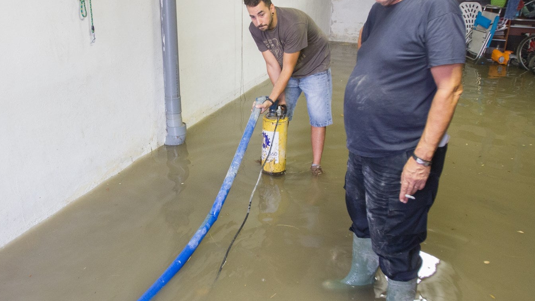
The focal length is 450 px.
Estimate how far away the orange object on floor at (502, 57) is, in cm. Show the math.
Edge pixels: (491, 55), (509, 58)
Actual size ≈ 28.3 cm
Size in the image = √((509 - 491)² + (58 - 55)²) = 18 px
Distance from the camera = focal length · actual size / size in the image = 450 · 28.3 / 18 = 707.5 cm
